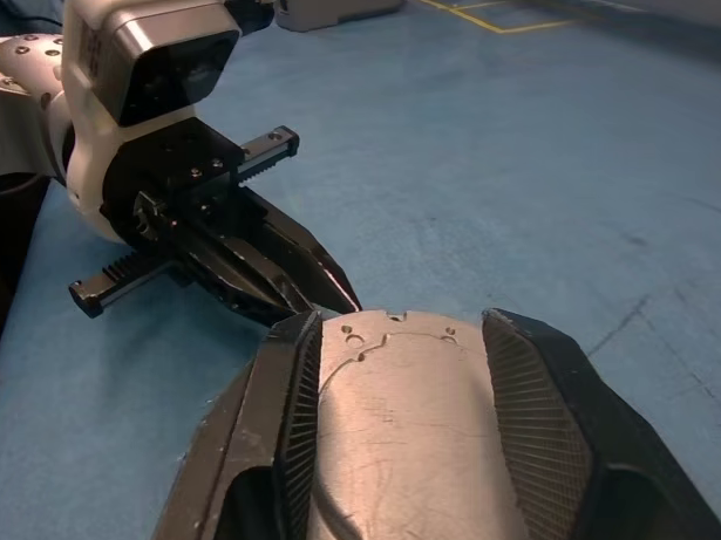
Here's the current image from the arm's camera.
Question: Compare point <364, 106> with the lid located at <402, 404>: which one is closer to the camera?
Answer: The lid located at <402, 404> is nearer the lens.

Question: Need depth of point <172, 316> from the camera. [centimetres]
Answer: It's 21 centimetres away.

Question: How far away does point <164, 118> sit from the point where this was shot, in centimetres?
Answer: The camera is 17 centimetres from point <164, 118>.

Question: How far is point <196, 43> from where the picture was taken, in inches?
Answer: Maybe 5 inches.

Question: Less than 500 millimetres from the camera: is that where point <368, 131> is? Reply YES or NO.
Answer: YES

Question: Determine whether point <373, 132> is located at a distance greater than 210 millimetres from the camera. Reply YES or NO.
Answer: YES

